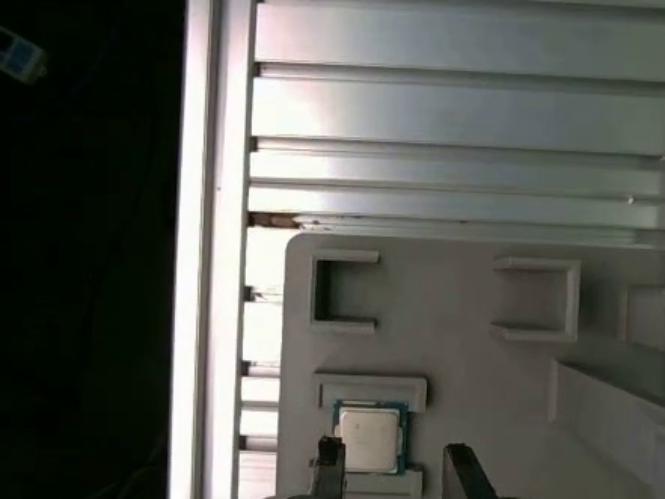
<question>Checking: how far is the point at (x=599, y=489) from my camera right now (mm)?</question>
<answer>301mm</answer>
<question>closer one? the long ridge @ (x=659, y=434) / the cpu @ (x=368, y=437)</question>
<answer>the long ridge</answer>
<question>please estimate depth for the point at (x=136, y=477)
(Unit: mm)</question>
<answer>1168mm</answer>
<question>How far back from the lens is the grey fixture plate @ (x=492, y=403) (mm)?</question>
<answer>305mm</answer>
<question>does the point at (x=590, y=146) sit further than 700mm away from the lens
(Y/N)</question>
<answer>N</answer>
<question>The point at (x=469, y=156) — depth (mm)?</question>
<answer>319mm</answer>
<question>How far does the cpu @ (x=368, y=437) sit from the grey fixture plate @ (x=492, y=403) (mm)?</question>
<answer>68mm</answer>
